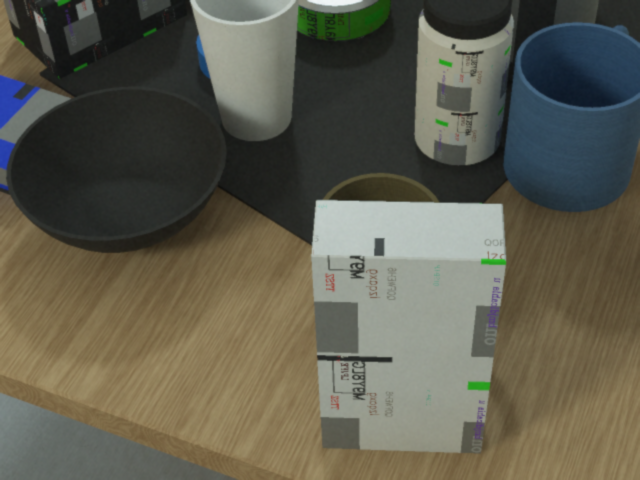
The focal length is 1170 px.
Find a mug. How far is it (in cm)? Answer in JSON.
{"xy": [569, 138], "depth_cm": 73.6}
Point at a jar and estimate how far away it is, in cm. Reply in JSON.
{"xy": [462, 78], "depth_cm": 75.0}
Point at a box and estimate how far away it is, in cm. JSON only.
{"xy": [406, 322], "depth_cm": 57.8}
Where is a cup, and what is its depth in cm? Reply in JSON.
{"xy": [250, 62], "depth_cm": 77.6}
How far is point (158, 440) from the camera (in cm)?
69.3
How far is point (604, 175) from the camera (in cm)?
76.1
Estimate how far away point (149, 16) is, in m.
0.91
